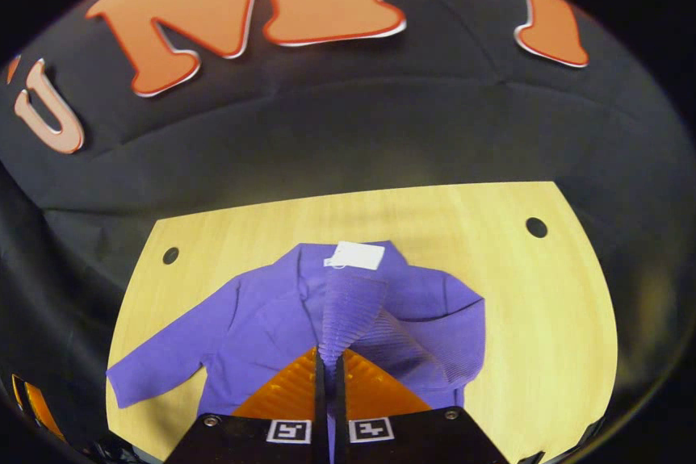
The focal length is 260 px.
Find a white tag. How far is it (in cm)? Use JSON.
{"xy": [355, 255], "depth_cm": 46.5}
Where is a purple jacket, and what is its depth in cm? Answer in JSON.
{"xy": [270, 323], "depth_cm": 40.9}
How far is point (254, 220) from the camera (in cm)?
59.9
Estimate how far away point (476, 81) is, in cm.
23.7
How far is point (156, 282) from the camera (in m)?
0.544
